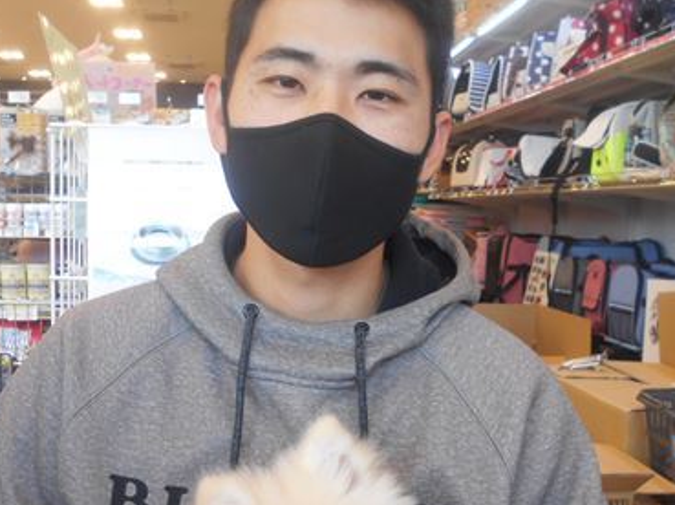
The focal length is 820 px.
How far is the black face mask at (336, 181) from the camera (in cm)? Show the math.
Edge pixels: (222, 158), (426, 158)
Physical size ~ 13.9 cm
Size in pixels = 426 - 222 = 204 px
Depth = focal length * physical size / size in pixels = 820 * 13.9 / 204 = 55.9 cm
